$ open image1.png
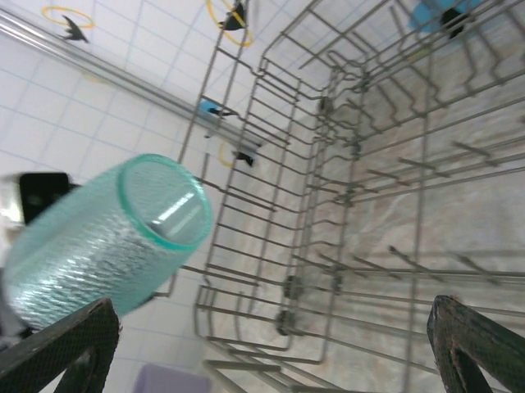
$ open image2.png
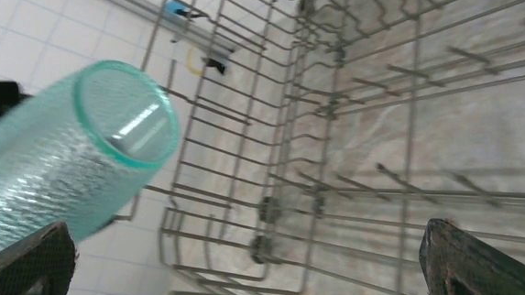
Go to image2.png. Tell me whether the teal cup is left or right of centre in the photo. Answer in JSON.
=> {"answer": "left"}
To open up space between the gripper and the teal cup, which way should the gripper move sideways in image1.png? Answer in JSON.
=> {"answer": "right"}
